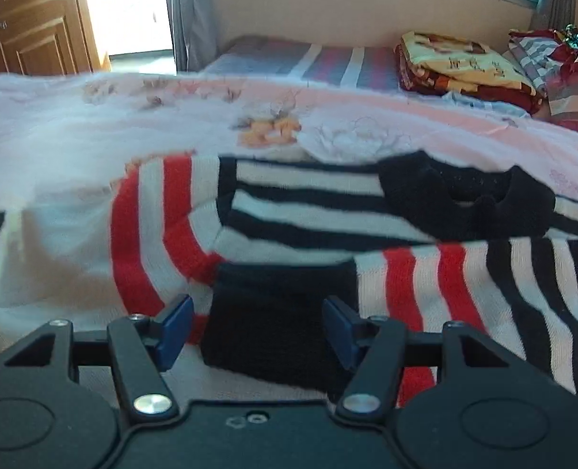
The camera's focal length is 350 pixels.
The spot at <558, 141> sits 32 cm from the camera.
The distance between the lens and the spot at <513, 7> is 122 cm.
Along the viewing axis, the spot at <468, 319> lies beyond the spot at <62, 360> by 10 cm.
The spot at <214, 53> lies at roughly 169 cm from the camera.
